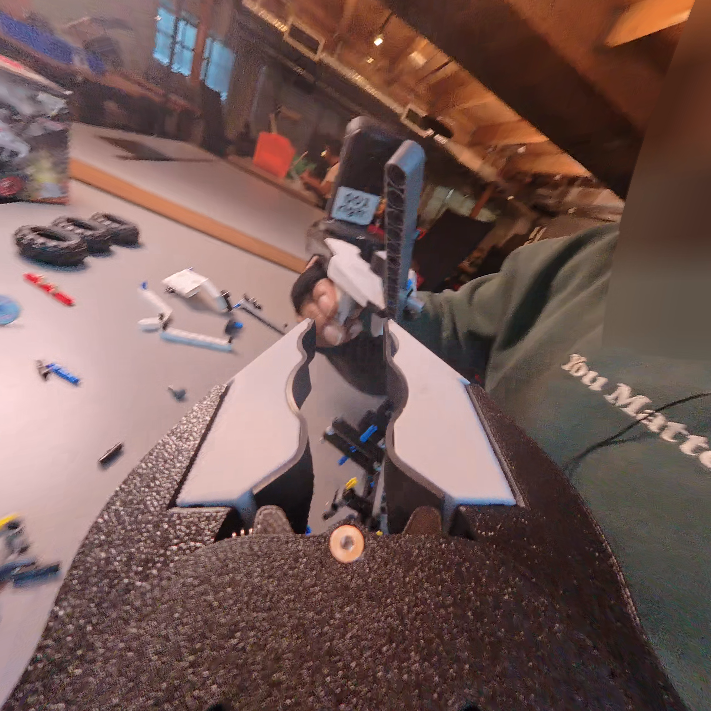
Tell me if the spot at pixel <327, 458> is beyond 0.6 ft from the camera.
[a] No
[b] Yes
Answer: b
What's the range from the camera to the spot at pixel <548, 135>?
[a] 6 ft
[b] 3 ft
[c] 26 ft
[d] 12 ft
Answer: d
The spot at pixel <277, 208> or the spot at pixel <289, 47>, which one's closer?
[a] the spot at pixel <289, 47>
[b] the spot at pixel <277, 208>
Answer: b
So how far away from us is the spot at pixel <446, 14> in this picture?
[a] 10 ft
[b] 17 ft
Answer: a
